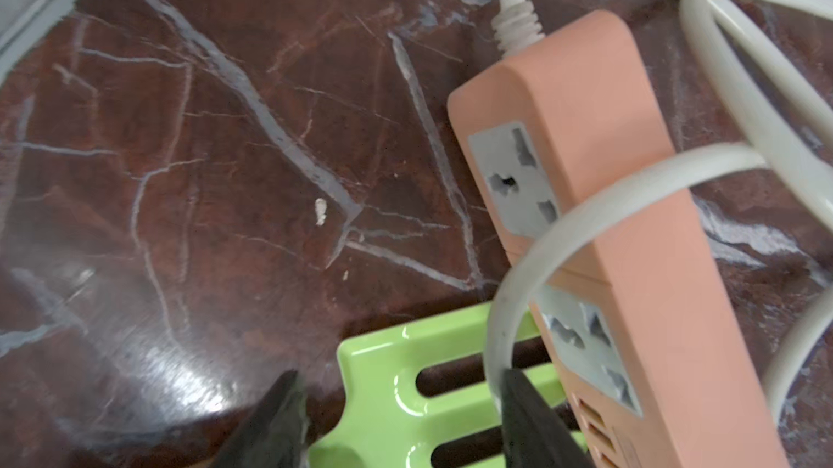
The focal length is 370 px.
Query: How far would the fingers have to move in a straight line to touch the green slotted spatula at (368, 401)? In cm, please.
Result: 4.1 cm
Query: Where in the image can you see the salmon-pink power strip?
Result: (676, 293)
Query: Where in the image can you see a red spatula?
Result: Not found
